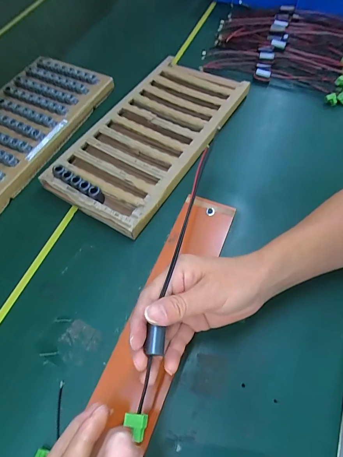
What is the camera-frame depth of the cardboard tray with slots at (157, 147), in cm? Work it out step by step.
Edges: (197, 70), (85, 214)
Physical size across the view ≈ 30.1 cm
Size in the image = √((197 − 85)² + (214 − 70)²) = 182 px
Focal length ≈ 300 px
Depth = focal length × physical size ÷ size in the image = 300 × 30.1 ÷ 182 = 49.6 cm
